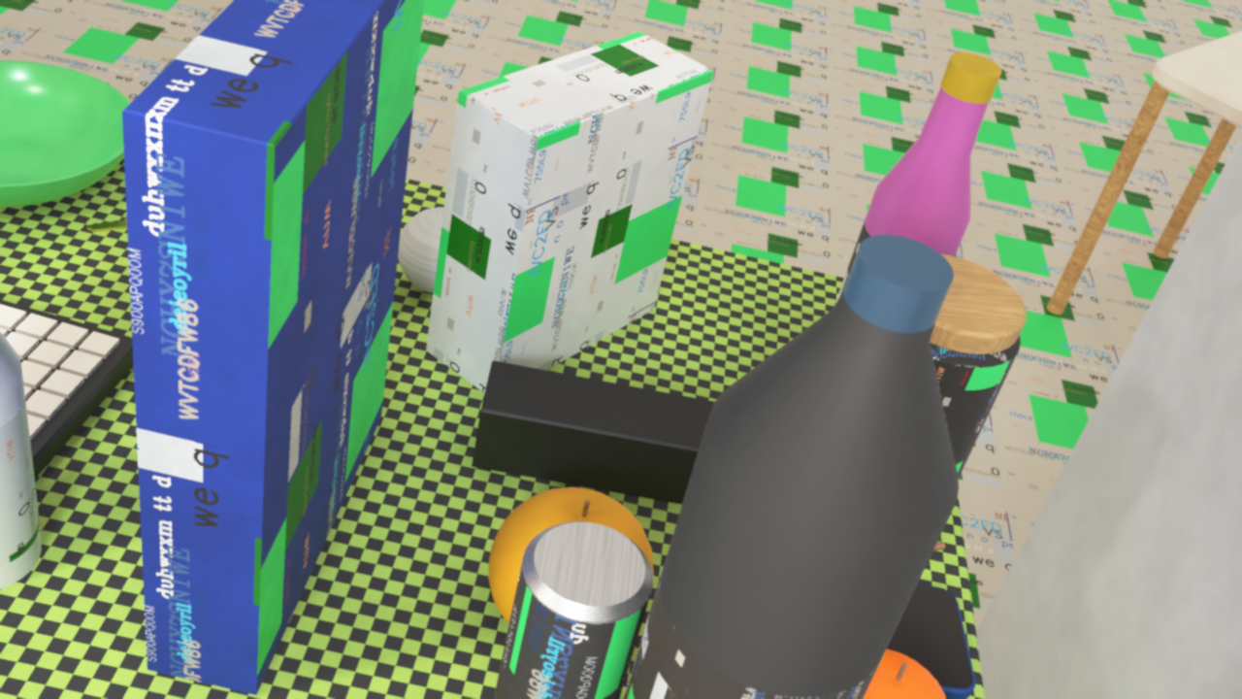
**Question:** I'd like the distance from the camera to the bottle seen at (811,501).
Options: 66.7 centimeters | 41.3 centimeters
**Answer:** 41.3 centimeters

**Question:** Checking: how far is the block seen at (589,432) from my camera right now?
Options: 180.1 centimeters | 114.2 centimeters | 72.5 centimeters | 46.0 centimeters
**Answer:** 72.5 centimeters

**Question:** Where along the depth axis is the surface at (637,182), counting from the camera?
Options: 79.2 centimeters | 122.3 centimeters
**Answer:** 79.2 centimeters

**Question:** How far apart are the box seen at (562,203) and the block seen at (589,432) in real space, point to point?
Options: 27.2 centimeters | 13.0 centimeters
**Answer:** 13.0 centimeters

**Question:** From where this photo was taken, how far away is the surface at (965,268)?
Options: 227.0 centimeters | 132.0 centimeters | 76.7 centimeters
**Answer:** 76.7 centimeters

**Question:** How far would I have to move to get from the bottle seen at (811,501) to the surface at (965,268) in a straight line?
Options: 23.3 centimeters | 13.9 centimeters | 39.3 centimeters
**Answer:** 39.3 centimeters

